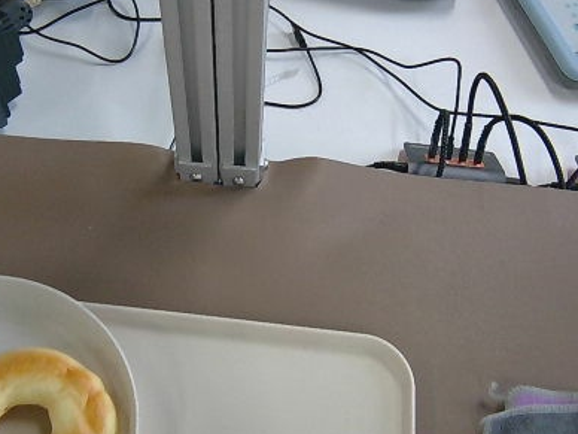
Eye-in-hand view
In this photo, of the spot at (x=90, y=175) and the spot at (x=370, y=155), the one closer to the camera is the spot at (x=90, y=175).
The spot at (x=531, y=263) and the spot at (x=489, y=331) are 7.0 cm apart.
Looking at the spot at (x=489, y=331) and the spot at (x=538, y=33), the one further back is the spot at (x=538, y=33).
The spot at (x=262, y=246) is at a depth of 51.1 cm.
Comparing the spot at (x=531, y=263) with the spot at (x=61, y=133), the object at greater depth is the spot at (x=61, y=133).
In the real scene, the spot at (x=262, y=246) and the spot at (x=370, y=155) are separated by 22.8 cm, point to point.
